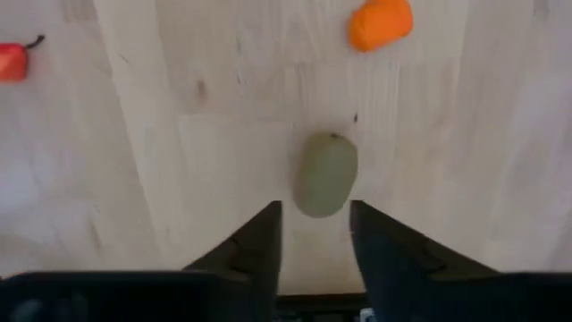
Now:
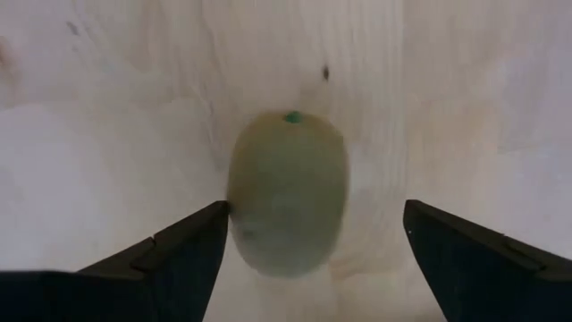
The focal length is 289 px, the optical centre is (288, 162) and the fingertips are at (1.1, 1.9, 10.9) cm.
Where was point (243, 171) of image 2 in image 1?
[307, 161]
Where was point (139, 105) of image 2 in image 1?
[259, 122]
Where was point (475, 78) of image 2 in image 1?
[435, 133]
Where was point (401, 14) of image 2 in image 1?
[398, 95]
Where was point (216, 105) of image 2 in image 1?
[296, 126]
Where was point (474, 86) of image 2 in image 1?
[433, 138]
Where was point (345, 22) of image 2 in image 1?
[369, 96]
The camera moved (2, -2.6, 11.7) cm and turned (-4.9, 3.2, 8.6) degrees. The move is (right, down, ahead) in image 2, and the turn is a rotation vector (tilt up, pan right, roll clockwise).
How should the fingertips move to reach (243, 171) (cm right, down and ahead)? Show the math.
Same point in image 1: (307, 161)
Lens distortion: small
With the camera's turn undone = (307, 161) rotated by (4.9, -3.2, -8.6) degrees = (289, 135)
Parallax in x = 289 - 243 = 46 px
Pixels from centre = 289 - 288 = 1 px
Depth = (focal length × move right - pixels from centre × move ahead) / parallax = (289 × 2 - 1 × 11.7) / 46 = (578 - 11.7) / 46 = 566.3 / 46 = 12.3 cm
Right of the camera = (x - centre x) × depth / focal length = (243 - 288) × 12.3 / 289 = -1.9 cm
Down from the camera = (y - centre y) × depth / focal length = (171 - 162) × 12.3 / 289 = 0.4 cm
Offset = (right, down, depth) - fingertips = (-1.9, 0.4, 12.3) - (1.1, 1.9, 10.9) = (-3.0, -1.5, 1.4) cm
Between the fingers? no
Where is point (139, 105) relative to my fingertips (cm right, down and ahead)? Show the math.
Same point in image 1: (259, 122)
Lens distortion: small
With the camera's turn undone = (259, 122) rotated by (4.9, -3.2, -8.6) degrees = (234, 102)
Parallax in x = 234 - 139 = 95 px
Pixels from centre = 234 - 288 = -54 px
Depth = (focal length × move right - pixels from centre × move ahead) / parallax = (289 × 2 - (-54) × 11.7) / 95 = (578 - (-631.8)) / 95 = 1209.8 / 95 = 12.7 cm
Right of the camera = (x - centre x) × depth / focal length = (139 - 288) × 12.7 / 289 = -6.5 cm
Down from the camera = (y - centre y) × depth / focal length = (105 - 162) × 12.7 / 289 = -2.5 cm
Offset = (right, down, depth) - fingertips = (-6.5, -2.5, 12.7) - (1.1, 1.9, 10.9) = (-7.6, -4.4, 1.8) cm
Between the fingers? no
